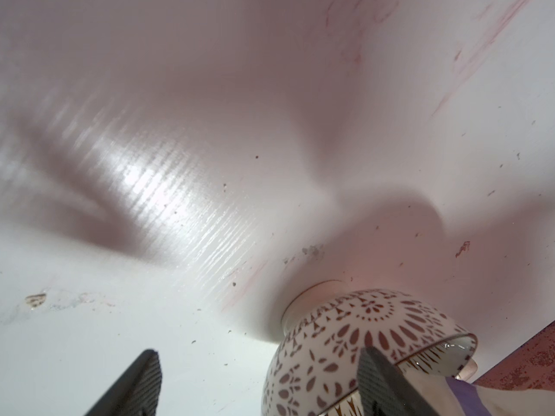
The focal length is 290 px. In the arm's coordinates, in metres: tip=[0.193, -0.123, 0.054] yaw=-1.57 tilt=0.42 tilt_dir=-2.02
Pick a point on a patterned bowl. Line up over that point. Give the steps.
Patterned bowl: pixel (312, 411)
Going straight down, the gripper lands at: (221, 259)
Error right in the picture ≈ 0.015 m
Error up in the picture ≈ -0.025 m
Picture right, in the arm's axes = (cos(yaw), sin(yaw)) = (cos(-1.57), sin(-1.57)) = (0.001, -1.000)
Picture up, in the arm's axes = (-sin(yaw), cos(yaw)) = (1.000, 0.001)
Move = error right × picture right + error up × picture up = 0.015 × (0.001, -1.000) + (-0.025) × (1.000, 0.001) = (-0.025, -0.015) m
Target = tip + move = (0.193, -0.123) + (-0.025, -0.015) = (0.168, -0.138) m
Distance to move = √((-0.025)² + (-0.015)²) = 0.029 m
Lined up already (within 0.02 m)? 0.029 ≥ 0.02, so no
